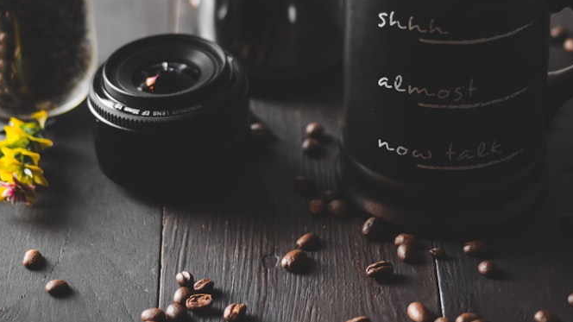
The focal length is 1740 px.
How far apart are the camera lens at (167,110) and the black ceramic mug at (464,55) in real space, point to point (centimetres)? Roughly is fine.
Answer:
13 cm.
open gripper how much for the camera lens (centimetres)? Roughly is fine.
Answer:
7 cm.
